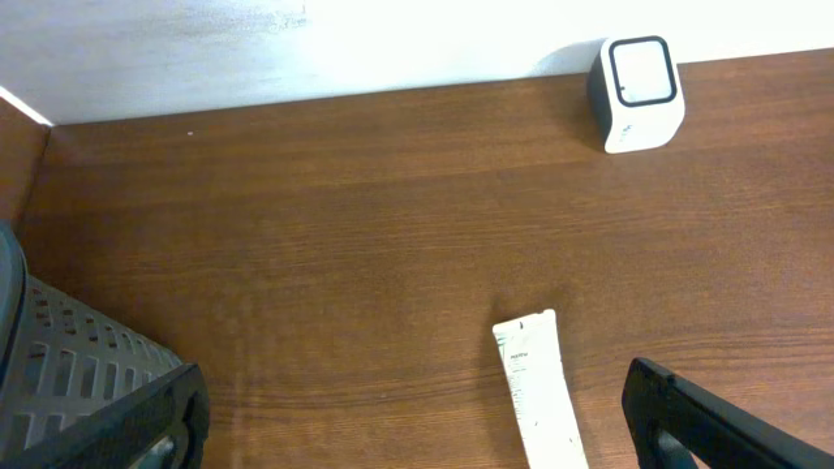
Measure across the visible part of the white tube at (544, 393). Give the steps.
Physical size: about 5.5 cm
Endpoints: (513, 400), (566, 389)
Size in pixels = sqrt((566 - 513)^2 + (400 - 389)^2) = 54 px
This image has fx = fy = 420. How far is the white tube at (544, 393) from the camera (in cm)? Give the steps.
Depth = focal length * physical size / size in pixels = 420 * 5.5 / 54 = 42.8 cm
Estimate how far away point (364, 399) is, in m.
0.448
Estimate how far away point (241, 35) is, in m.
0.518
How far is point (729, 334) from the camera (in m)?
0.456
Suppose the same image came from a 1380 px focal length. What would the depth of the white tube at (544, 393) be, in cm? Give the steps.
Depth = focal length * physical size / size in pixels = 1380 * 5.5 / 54 = 140.6 cm
